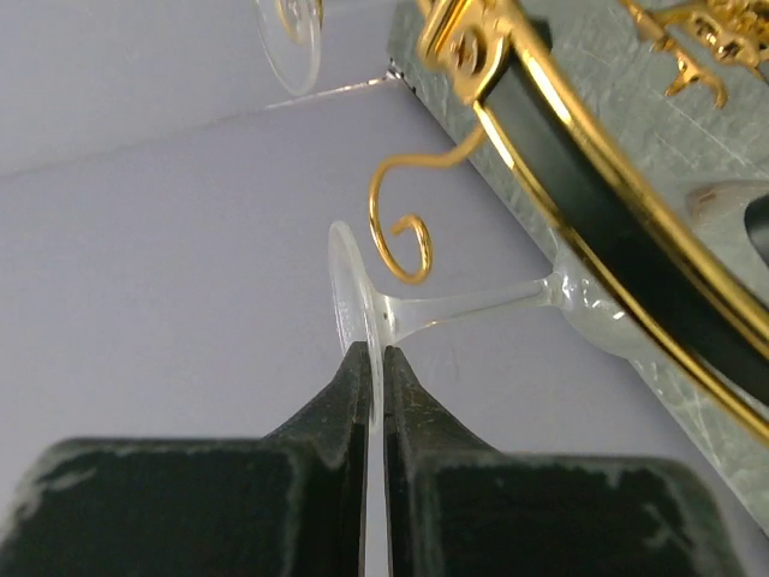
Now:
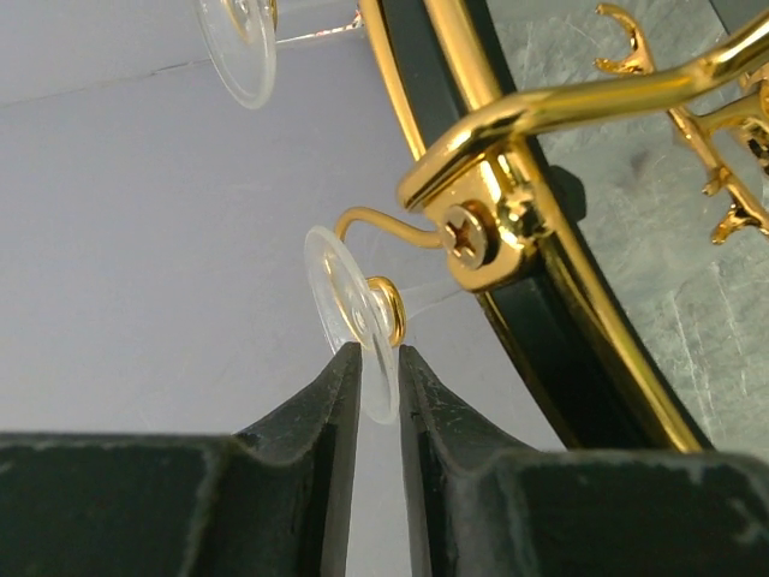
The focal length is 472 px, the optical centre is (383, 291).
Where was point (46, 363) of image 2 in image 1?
[111, 370]
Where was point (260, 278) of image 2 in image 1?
[304, 295]
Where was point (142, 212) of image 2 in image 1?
[199, 238]
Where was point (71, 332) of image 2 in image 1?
[134, 343]
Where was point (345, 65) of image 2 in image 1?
[380, 110]
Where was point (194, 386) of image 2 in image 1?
[242, 393]
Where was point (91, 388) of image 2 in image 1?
[150, 394]
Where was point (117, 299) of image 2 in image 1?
[175, 314]
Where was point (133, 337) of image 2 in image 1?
[189, 348]
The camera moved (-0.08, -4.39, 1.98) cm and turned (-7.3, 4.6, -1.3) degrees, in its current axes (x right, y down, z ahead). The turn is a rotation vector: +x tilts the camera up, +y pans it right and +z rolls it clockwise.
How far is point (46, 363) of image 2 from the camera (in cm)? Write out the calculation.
In image 1: (111, 370)
Lens distortion: small
Without the rotation = (111, 370) rotated by (7.3, -4.6, 1.3) degrees = (61, 305)
Shift in y = 305 - 363 = -58 px
Pixels from centre = 305 - 291 = 14 px
Depth = (focal length * move down - pixels from centre * move ahead) / shift = (472 * (-4.39) - 14 * 1.98) / (-58) = (-2072.08 - 27.72) / (-58) = -2099.8 / (-58) = 36.2 cm
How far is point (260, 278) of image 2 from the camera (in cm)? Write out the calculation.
In image 1: (304, 295)
Lens distortion: small
Without the rotation = (304, 295) rotated by (7.3, -4.6, 1.3) degrees = (264, 232)
Shift in y = 232 - 278 = -46 px
Pixels from centre = 232 - 291 = -59 px
Depth = (focal length * move down - pixels from centre * move ahead) / shift = (472 * (-4.39) - (-59) * 1.98) / (-46) = (-2072.08 - (-116.82)) / (-46) = -1955.26 / (-46) = 42.5 cm
